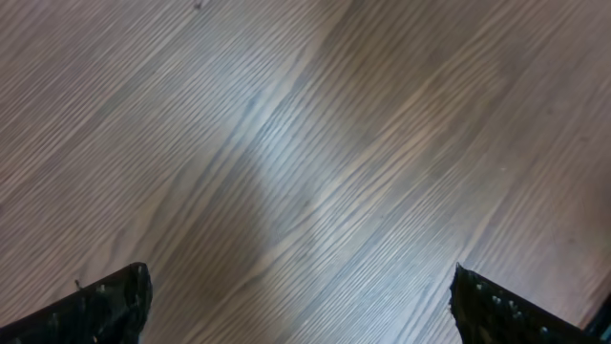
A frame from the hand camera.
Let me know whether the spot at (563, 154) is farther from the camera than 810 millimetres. No.
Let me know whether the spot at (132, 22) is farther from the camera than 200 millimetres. Yes.
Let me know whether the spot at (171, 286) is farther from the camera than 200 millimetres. Yes.
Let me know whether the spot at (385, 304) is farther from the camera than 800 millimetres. No.
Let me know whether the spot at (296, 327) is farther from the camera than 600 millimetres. No.
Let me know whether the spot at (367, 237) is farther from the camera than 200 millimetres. Yes.
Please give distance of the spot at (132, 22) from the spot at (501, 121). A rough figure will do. ~411 millimetres
